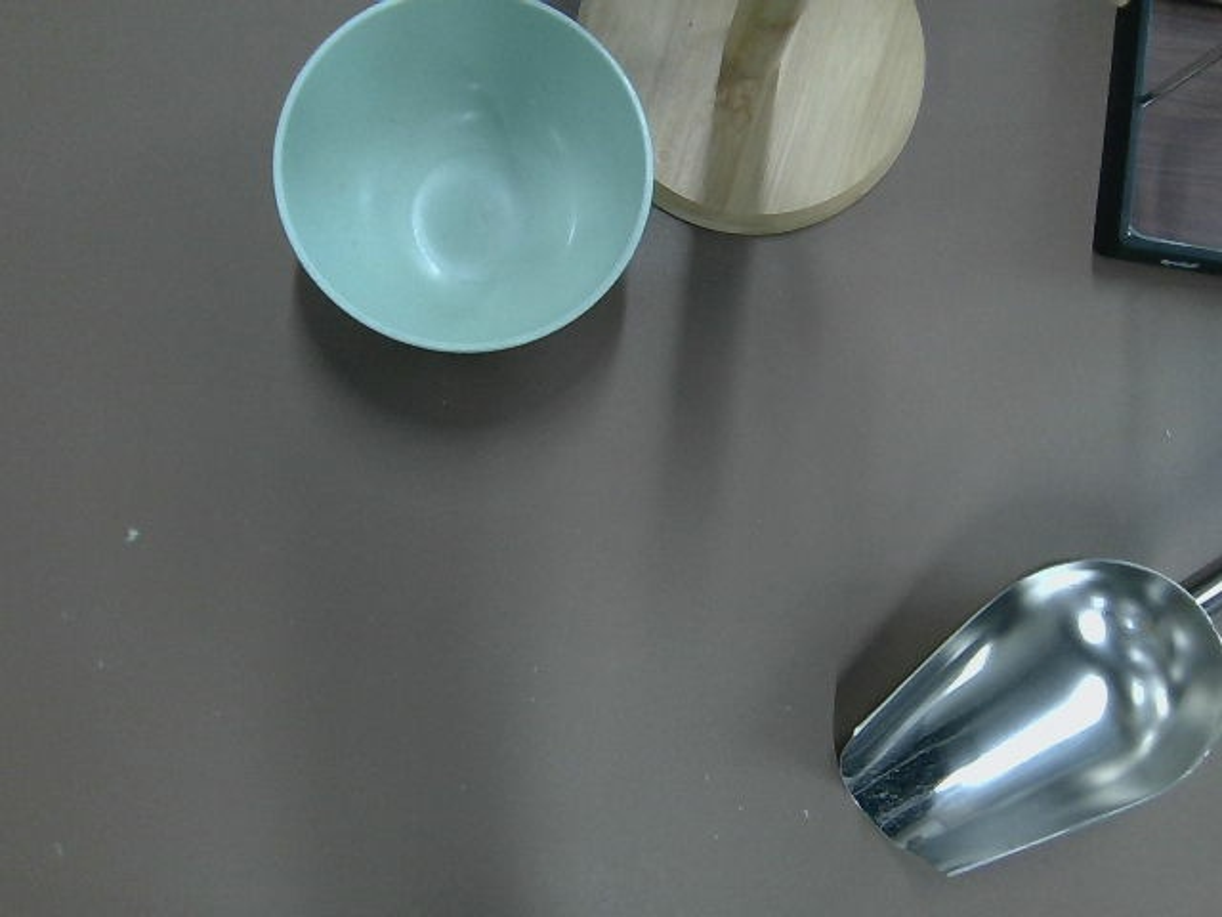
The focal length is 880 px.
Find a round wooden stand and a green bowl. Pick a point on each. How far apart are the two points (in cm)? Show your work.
Round wooden stand: at (783, 104), depth ≈ 37.2 cm
Green bowl: at (464, 157), depth ≈ 36.2 cm
Offset across the image ≈ 13.5 cm
Depth offset = 37.2 - 36.2 = 1.0 cm
Total distance = √(offset across the image² + depth offset²) = √(13.5² + 1.0²) = 13.5 cm
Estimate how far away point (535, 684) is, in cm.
36.1
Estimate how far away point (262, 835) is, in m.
0.35
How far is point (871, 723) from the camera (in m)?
0.36
